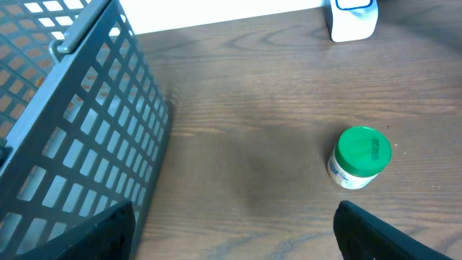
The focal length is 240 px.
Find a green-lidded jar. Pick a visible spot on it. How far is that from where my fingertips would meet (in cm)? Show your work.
Where the fingertips would meet: pixel (230, 213), depth ~ 9.5 cm
Green-lidded jar: pixel (359, 158), depth ~ 29.6 cm
Ahead = object depth - fingertip depth = 29.6 - 9.5 = 20.1 cm
Right of the fingertips ~ 16.3 cm
Down from the fingertips ~ 0.2 cm
Total distance = sqrt(ahead**2 + right**2 + down**2) = sqrt(20.1**2 + 16.3**2 + 0.2**2) = 25.9 cm
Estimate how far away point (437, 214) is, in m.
0.328
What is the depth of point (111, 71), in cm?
26.6
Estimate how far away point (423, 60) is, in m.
0.459
